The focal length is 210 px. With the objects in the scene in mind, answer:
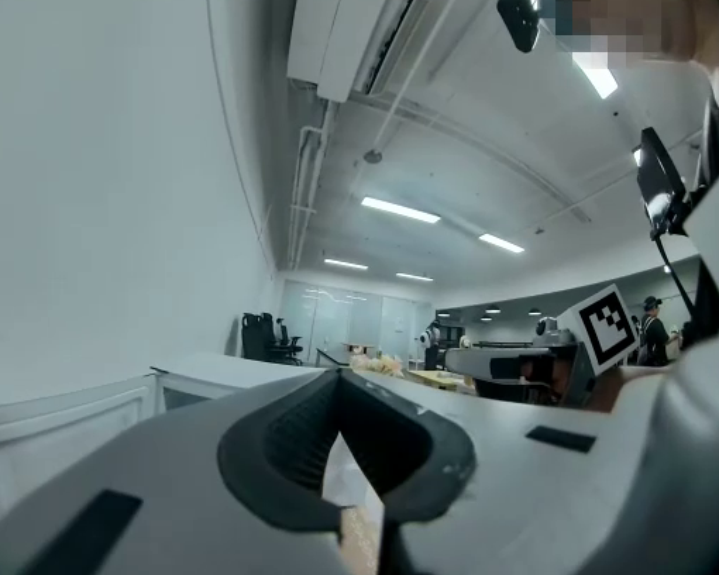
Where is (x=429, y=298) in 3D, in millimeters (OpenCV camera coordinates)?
(2050, 323, 6206)

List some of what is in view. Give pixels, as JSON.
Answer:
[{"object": "door", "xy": [35, 441]}]

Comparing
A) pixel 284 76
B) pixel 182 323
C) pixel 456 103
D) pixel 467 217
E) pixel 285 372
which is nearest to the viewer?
pixel 285 372

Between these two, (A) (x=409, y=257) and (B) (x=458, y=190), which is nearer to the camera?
(B) (x=458, y=190)

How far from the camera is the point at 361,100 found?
1761mm

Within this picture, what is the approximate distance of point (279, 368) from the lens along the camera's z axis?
0.55 m

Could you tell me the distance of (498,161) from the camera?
2.40 metres

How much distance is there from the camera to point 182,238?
79.0cm

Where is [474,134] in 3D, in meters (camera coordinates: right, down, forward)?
(1.406, -1.751, 2.022)

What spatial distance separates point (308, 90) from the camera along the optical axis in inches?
50.34

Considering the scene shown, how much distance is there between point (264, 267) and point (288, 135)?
213.9 centimetres

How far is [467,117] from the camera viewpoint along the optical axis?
1.85 metres

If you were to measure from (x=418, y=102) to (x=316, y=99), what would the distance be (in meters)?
1.11

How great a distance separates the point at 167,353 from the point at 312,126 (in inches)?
84.86

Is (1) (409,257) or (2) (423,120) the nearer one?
(2) (423,120)

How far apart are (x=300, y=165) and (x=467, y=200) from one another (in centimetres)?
305.9

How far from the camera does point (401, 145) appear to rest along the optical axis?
101.88 inches

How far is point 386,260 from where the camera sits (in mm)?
6171
